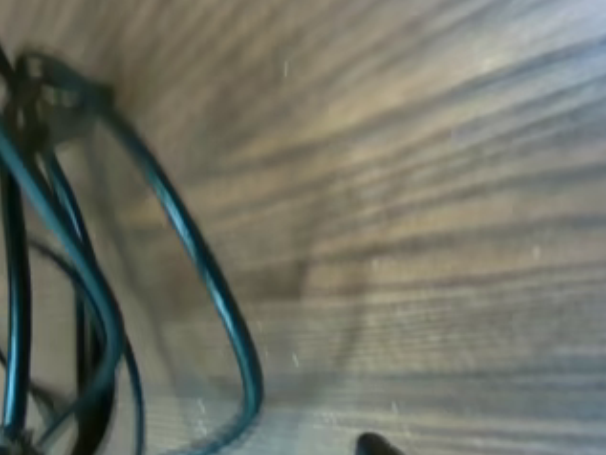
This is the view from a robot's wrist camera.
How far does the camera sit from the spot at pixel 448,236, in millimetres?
149 millimetres.

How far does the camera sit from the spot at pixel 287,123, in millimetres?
170 millimetres.

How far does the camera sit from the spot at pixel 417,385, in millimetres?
167 millimetres.

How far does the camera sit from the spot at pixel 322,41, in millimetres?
156 millimetres.

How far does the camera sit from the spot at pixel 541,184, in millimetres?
132 millimetres.

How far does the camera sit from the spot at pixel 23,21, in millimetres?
251 millimetres.

